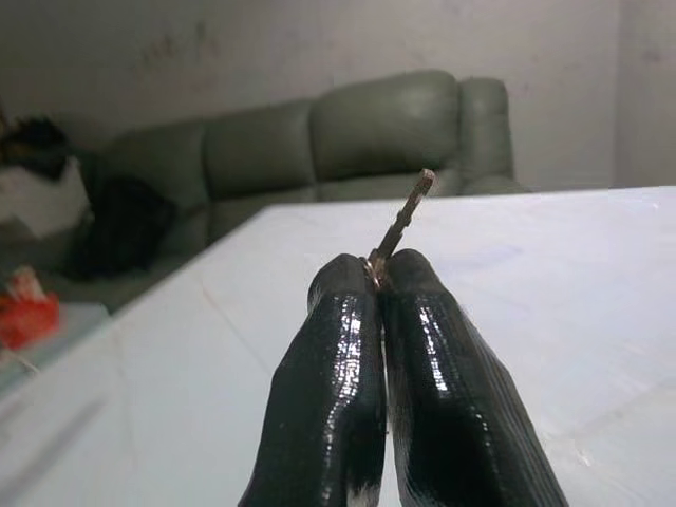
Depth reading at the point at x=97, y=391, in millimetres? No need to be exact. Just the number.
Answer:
364
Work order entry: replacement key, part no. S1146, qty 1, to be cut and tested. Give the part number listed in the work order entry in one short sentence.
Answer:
The part number listed is S1146.
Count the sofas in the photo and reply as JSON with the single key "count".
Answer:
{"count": 1}
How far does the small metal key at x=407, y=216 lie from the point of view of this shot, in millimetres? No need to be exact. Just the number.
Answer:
123
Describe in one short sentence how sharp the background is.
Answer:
The background is blurry and out of focus.
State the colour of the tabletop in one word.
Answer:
White
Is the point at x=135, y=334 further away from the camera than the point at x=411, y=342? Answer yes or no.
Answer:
yes
